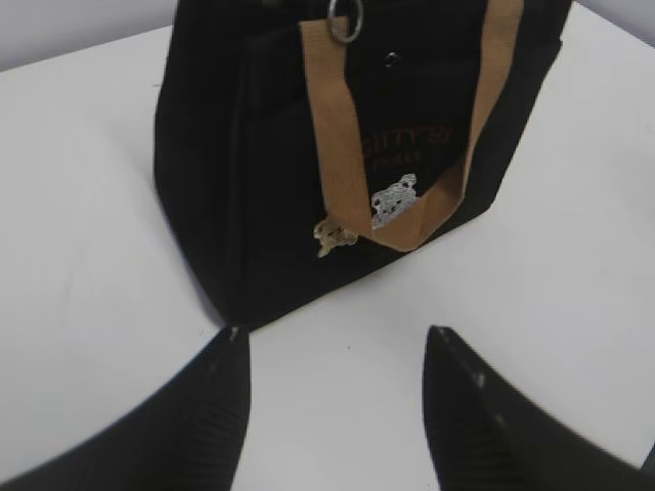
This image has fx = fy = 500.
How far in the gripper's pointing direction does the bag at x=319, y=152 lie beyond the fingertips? 6.3 inches from the fingertips.
